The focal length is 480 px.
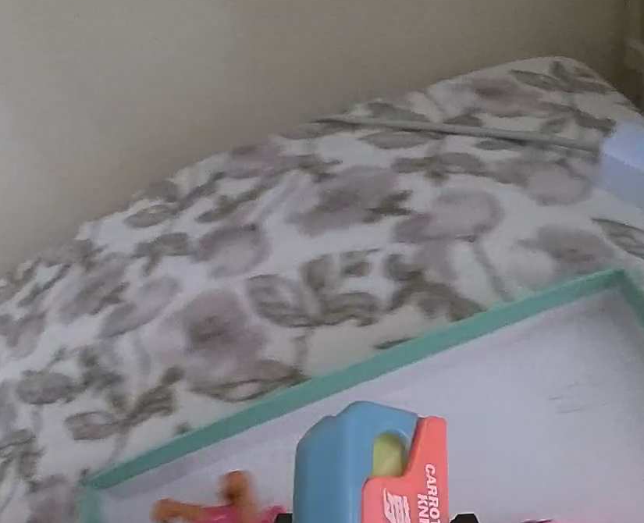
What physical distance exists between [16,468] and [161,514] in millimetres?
184

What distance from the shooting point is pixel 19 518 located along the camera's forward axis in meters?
0.250

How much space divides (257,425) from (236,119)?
32.9cm

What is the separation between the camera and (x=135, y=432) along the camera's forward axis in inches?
10.22

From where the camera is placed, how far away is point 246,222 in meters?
0.350

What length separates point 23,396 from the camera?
1.060ft

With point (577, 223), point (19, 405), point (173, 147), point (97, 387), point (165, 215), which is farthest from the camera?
point (173, 147)

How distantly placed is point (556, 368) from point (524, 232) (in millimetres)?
93

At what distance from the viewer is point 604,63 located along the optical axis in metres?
0.437

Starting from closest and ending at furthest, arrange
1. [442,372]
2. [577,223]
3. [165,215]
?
1. [442,372]
2. [577,223]
3. [165,215]

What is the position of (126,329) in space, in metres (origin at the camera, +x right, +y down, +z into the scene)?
(-0.139, 0.041, 0.322)

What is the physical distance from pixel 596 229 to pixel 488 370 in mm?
120

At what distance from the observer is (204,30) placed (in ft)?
1.298

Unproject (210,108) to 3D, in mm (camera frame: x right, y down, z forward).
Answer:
(-108, -154, 445)

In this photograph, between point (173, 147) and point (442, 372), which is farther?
point (173, 147)

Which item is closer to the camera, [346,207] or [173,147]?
[346,207]

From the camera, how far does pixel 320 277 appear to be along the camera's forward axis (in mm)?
281

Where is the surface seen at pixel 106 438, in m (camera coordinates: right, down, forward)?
(-0.138, 0.101, 0.265)

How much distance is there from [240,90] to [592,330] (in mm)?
368

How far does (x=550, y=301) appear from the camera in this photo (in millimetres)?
203

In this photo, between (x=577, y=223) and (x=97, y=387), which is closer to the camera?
(x=577, y=223)

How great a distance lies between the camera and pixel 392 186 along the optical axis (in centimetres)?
32.6

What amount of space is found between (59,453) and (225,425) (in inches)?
6.05
